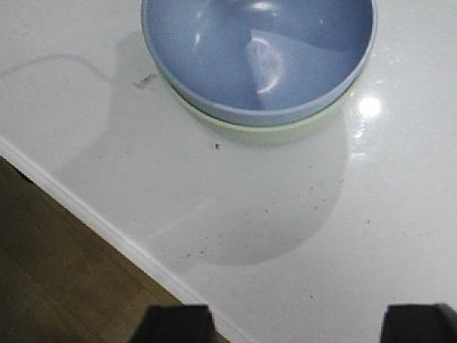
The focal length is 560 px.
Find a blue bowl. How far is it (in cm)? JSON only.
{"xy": [260, 44], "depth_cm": 39.3}
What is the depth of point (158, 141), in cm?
38.4
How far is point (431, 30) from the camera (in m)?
0.421
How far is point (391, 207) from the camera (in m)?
0.365
